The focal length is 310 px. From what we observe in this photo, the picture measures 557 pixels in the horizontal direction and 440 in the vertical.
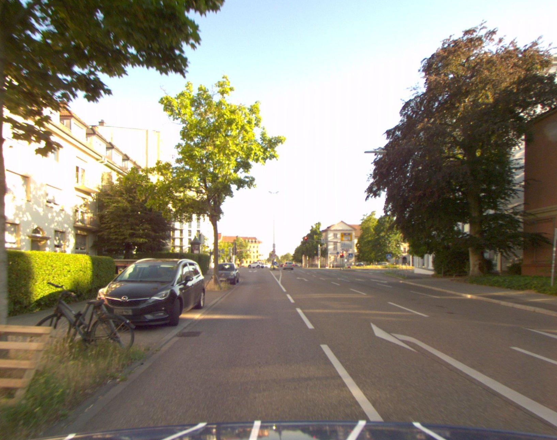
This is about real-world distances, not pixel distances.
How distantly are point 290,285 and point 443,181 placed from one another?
10.8 m

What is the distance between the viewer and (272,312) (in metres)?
9.81

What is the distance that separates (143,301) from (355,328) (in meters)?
4.97

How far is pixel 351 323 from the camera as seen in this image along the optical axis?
800cm

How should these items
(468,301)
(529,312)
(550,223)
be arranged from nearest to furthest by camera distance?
(529,312), (468,301), (550,223)

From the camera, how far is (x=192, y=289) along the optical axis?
8671 millimetres

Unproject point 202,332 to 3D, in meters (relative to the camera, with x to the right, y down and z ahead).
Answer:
(-1.85, 2.69, 7.01)

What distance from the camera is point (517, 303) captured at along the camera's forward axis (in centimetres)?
1278

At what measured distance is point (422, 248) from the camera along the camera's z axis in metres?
32.3

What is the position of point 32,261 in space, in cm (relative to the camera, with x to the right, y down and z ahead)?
(-696, 115, 816)

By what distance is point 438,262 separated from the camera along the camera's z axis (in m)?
31.6

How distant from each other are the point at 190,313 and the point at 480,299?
41.6ft

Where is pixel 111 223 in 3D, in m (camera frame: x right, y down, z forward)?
(-14.55, 0.33, 26.10)

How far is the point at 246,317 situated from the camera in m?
8.92

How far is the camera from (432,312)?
10.3 meters

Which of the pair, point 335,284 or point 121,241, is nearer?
point 335,284

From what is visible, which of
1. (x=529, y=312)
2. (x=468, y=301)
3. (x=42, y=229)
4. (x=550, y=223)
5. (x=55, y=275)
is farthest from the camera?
(x=550, y=223)

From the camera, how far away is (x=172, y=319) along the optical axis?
6.75 meters

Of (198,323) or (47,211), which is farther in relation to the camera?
(47,211)

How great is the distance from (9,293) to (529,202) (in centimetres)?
2962

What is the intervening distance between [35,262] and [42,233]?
13652 mm

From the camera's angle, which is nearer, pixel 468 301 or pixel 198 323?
pixel 198 323

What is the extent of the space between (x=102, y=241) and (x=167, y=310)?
2214cm
